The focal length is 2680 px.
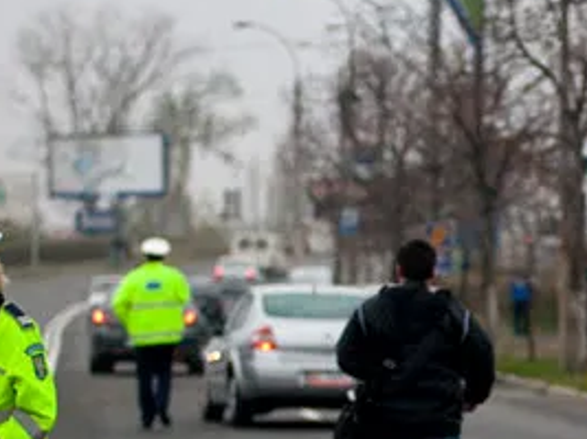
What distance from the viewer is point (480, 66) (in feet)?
138

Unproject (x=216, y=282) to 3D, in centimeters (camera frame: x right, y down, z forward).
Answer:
(-158, 129, 5531)

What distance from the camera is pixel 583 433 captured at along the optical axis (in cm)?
2751

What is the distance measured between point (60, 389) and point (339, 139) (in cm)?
3129

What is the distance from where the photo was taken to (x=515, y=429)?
28289 mm

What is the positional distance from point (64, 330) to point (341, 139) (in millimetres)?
8189

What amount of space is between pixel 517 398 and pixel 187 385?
5678mm

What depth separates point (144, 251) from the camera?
2693 cm

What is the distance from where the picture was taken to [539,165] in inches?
2014

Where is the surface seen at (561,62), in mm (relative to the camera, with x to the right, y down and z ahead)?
(3864, -2271, 38577)

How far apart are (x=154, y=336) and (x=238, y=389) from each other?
6.25 feet

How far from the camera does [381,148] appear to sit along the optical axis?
6098 cm

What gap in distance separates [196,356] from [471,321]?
2997cm

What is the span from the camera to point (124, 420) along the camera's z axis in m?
29.3

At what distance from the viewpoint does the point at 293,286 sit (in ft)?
95.1

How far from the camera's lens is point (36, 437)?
919 cm

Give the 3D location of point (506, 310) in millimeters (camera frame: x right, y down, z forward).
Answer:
(5526, 2361, 69307)
